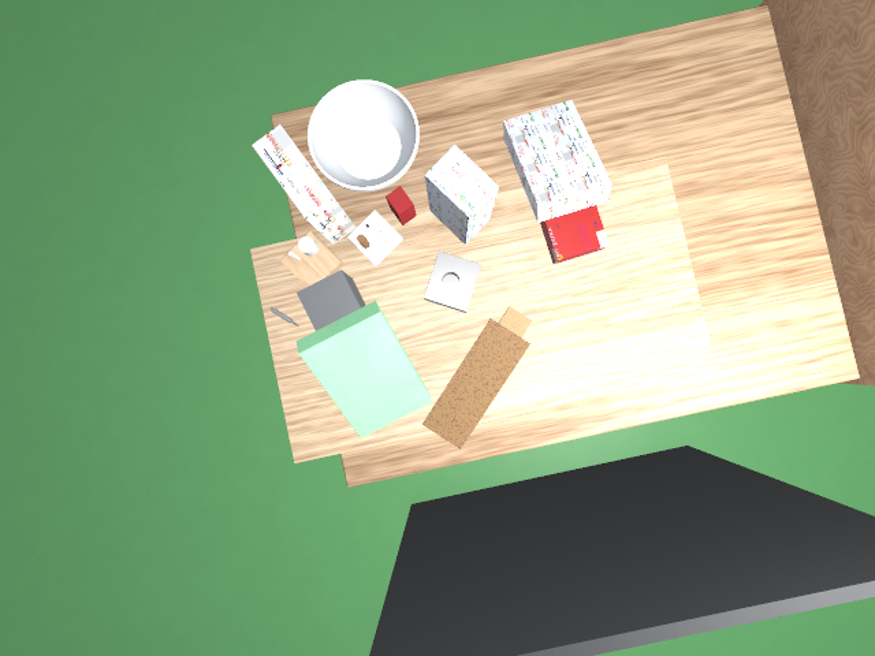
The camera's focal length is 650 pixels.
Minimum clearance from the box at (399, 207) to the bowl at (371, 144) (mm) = 15
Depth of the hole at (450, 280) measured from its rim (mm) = 30
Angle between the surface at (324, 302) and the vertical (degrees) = 90
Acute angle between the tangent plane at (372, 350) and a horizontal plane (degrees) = 42
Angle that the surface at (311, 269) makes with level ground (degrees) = 1
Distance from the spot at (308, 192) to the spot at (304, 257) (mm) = 182
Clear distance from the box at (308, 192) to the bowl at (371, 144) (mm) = 7
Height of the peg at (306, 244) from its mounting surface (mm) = 32
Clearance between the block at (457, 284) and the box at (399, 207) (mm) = 70
